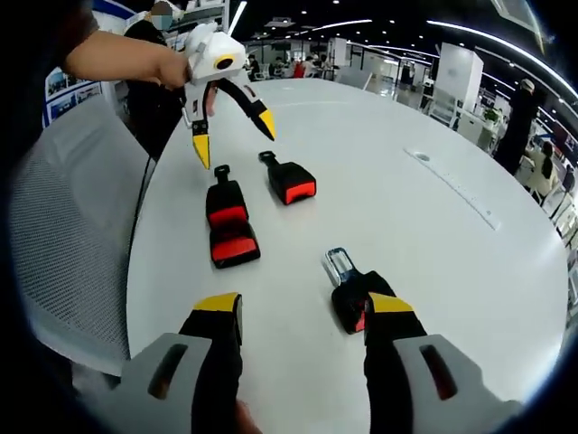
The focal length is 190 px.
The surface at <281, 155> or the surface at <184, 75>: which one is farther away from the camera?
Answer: the surface at <281, 155>
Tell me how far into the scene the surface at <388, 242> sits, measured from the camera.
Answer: 22.6 cm
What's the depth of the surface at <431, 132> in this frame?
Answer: 57.2 cm
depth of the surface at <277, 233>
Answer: 23.4 cm
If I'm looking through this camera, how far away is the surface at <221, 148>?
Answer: 41.3 cm
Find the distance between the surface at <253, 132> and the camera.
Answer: 48.0 cm
